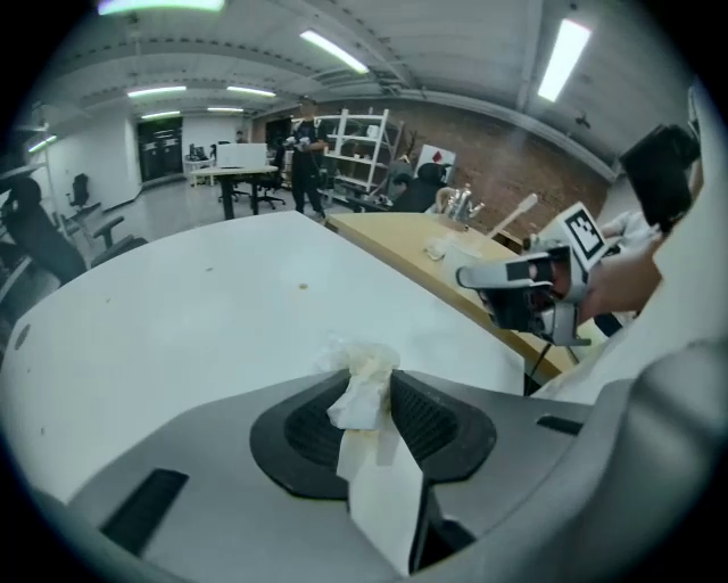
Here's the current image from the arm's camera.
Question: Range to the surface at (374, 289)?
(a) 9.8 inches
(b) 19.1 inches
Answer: a

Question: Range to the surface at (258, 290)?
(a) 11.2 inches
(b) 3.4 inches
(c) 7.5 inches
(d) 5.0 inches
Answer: c

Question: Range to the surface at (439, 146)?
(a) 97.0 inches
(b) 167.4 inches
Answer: a

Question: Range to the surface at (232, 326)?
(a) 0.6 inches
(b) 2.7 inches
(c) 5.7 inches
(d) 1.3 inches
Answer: c

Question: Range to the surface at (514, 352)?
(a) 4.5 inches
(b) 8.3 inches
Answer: b

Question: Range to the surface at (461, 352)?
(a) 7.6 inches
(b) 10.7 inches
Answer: a

